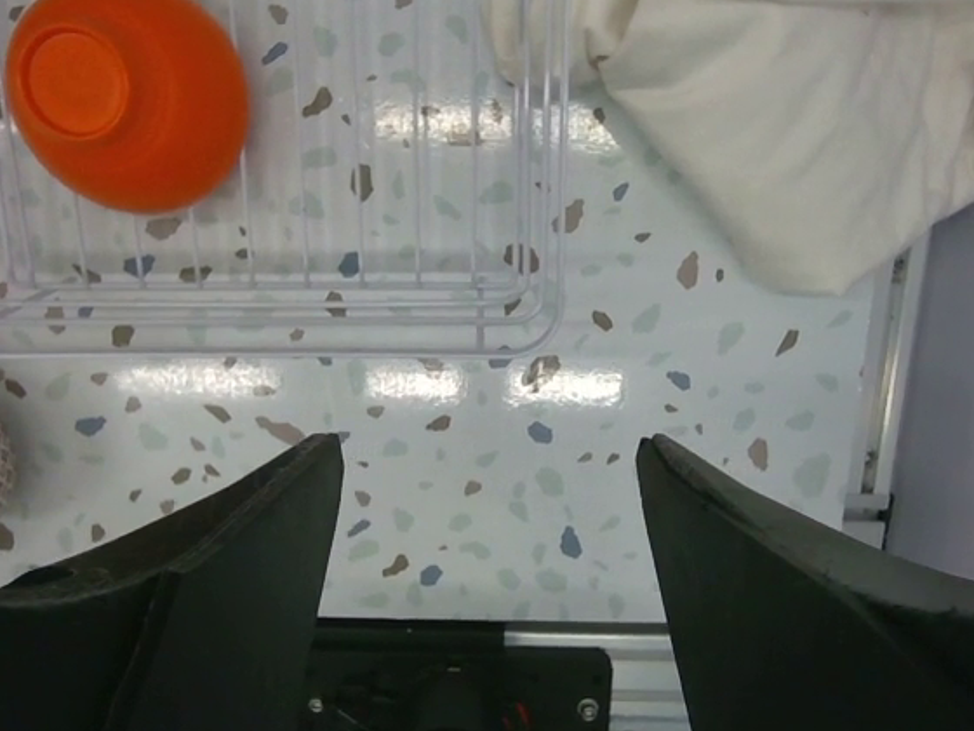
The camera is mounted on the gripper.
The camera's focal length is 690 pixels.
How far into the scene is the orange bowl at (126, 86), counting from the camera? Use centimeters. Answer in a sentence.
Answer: I'd estimate 29.0 centimeters.
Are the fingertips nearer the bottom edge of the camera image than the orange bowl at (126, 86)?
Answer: Yes.
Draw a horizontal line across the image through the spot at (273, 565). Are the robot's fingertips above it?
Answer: Yes.
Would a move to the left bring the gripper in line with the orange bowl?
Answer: yes
